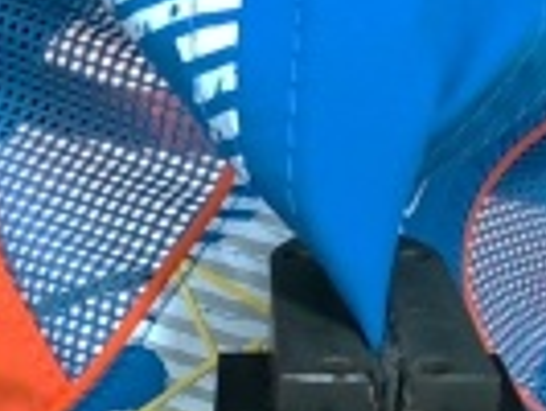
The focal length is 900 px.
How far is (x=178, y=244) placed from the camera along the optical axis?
135 millimetres

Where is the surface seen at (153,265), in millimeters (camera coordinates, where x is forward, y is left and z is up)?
(135, 18, -9)

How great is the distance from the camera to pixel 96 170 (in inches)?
5.49

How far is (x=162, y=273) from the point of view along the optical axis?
5.29 inches

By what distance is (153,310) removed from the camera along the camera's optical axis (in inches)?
5.26

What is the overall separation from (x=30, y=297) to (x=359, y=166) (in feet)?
0.21

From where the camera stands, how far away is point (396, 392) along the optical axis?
82 millimetres

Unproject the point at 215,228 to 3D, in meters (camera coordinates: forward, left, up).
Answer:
(0.134, 0.009, -0.003)

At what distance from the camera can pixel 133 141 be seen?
13.7 cm

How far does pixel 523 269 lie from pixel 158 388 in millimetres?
61

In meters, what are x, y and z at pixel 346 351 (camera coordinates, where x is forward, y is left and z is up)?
(0.086, -0.007, -0.014)

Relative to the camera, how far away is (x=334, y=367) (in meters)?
0.08

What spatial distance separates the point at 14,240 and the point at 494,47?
0.255ft

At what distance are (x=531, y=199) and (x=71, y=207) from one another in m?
0.07

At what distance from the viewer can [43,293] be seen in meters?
0.14

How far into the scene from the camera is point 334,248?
0.300 ft
